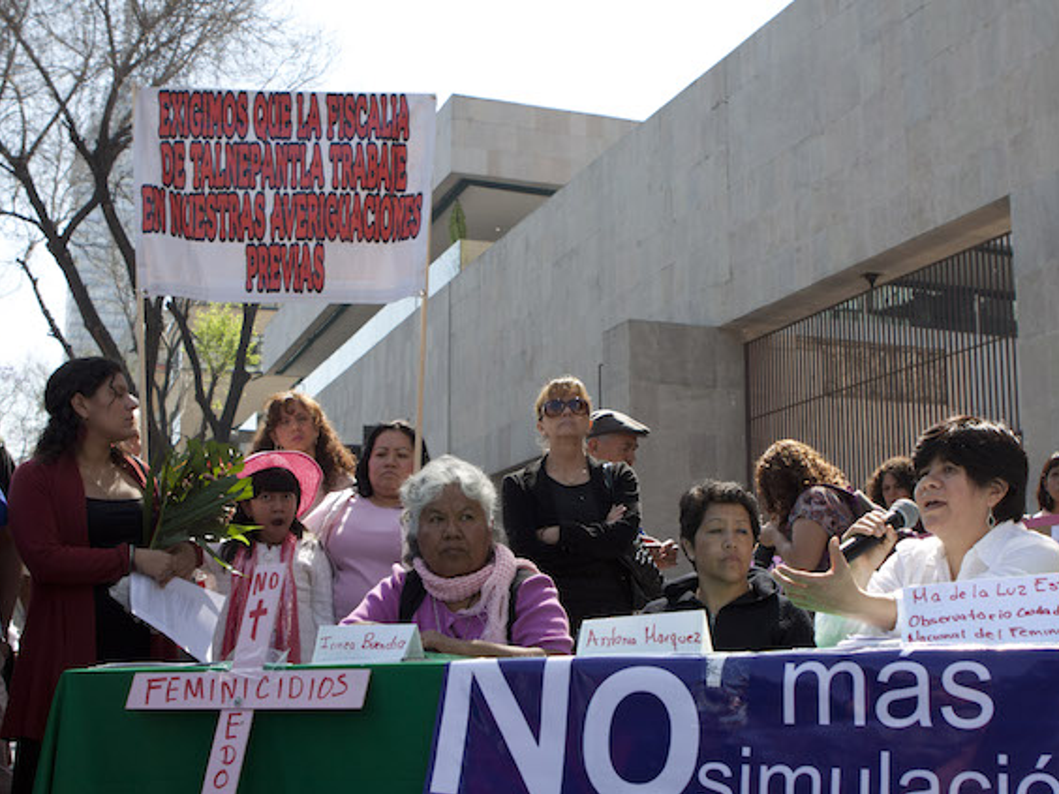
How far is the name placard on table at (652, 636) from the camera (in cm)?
266.4
